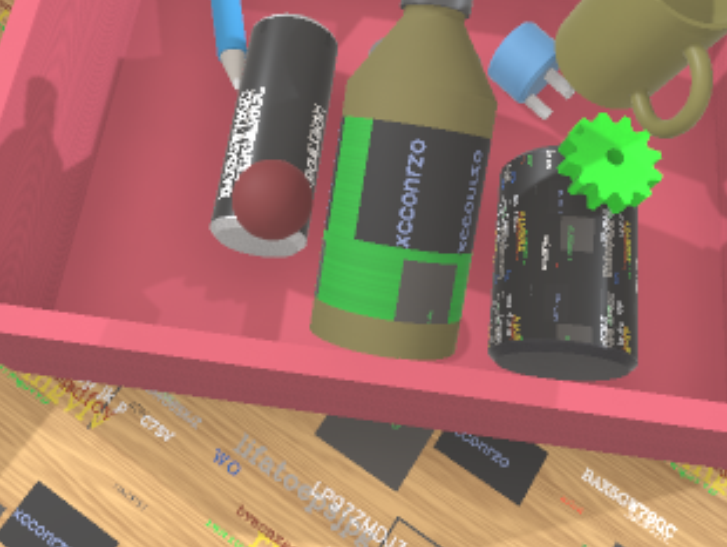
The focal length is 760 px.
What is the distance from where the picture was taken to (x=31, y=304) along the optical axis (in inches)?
15.38

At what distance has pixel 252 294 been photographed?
430mm

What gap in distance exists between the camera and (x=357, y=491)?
40.5 centimetres

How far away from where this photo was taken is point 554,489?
410 mm

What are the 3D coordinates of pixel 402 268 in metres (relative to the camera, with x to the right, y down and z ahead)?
(0.015, -0.002, 0.298)

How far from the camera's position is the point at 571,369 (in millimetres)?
391

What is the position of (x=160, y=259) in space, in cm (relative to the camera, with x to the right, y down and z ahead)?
(-11.6, -0.8, 43.3)

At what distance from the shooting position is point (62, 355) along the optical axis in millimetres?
336

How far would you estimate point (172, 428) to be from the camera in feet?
1.341

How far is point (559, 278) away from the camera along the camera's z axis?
36.6cm

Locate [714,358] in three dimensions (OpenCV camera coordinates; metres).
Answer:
(0.199, 0.048, 0.433)

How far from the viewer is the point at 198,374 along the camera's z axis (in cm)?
33.7
